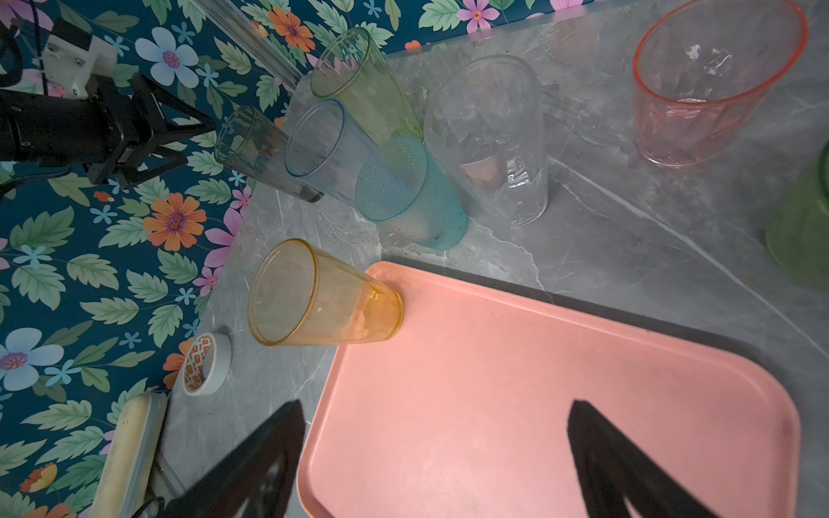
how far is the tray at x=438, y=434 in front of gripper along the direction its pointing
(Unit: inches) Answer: Looks like 4.5 in.
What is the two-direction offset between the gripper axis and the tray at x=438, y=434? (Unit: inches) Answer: Go 0.3 in to the right and 7.5 in down.
